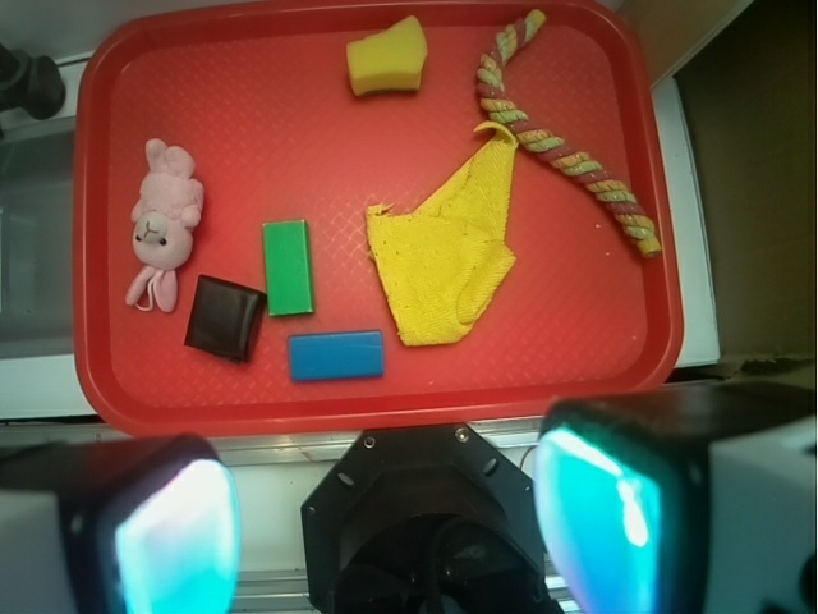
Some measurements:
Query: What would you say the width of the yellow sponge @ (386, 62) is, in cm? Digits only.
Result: 5.7
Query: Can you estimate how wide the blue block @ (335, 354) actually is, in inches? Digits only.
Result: 1.2
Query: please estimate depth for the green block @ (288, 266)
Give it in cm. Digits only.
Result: 29.0
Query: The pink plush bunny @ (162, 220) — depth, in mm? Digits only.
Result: 279
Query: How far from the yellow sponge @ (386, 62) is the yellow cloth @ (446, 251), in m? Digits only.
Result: 0.141
